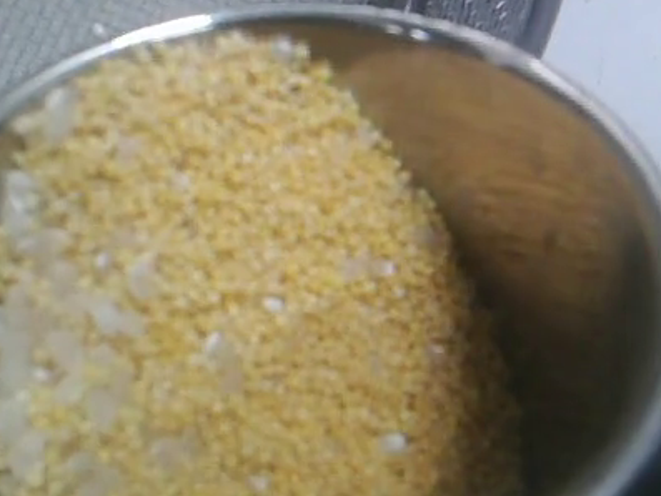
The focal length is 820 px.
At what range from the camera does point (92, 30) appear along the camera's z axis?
0.16 meters

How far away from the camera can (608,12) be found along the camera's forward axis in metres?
0.26

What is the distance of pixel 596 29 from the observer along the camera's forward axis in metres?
0.26

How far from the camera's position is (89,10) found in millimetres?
156

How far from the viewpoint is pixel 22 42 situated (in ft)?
0.50

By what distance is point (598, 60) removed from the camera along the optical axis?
0.894ft

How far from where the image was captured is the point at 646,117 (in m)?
0.31

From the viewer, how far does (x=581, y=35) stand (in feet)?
0.85

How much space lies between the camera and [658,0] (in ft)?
0.90
